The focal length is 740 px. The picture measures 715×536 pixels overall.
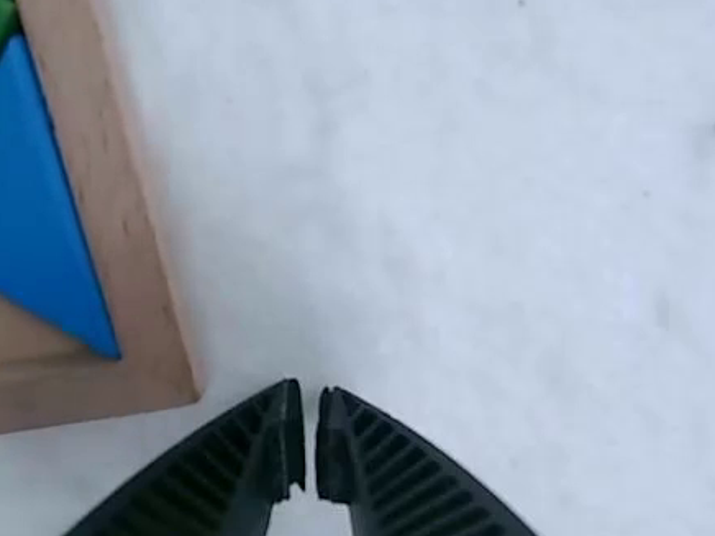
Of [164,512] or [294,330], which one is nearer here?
[164,512]

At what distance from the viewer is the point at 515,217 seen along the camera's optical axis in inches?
4.63

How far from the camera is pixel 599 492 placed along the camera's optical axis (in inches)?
5.29

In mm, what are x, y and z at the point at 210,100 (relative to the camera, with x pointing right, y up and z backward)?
(-22, 25, -111)

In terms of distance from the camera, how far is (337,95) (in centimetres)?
11.1

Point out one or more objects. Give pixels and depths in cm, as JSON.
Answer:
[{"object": "light blue triangle", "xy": [12, 208], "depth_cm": 10.8}]

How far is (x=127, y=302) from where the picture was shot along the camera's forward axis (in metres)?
0.114

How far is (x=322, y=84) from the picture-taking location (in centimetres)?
11.1

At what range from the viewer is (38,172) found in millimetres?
106

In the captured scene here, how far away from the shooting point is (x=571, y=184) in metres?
0.116

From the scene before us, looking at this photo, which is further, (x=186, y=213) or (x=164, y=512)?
(x=186, y=213)

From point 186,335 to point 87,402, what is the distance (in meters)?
0.019

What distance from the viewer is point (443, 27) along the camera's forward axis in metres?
0.108

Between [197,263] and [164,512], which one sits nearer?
[164,512]

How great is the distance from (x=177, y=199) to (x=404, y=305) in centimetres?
4.0

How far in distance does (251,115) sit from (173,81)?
0.041ft

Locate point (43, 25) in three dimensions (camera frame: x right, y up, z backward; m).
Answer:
(-0.042, 0.033, -0.101)

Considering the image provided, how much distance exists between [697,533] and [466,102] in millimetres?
91
